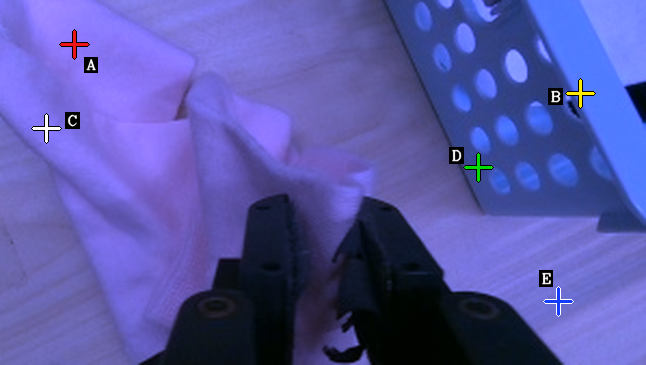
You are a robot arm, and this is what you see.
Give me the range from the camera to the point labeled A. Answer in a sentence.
Relative to the camera, the point labeled A sits at a depth of 14.2cm.
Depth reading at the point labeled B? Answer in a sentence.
The distance between the lens and the point labeled B is 10.1cm.
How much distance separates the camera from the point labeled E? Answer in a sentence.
Measured from the camera, the point labeled E is 18.7cm away.
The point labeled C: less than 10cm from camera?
no
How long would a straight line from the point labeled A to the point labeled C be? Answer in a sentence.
The point labeled A and the point labeled C are 3.0cm apart.
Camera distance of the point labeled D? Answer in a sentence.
The distance between the lens and the point labeled D is 17.1cm.
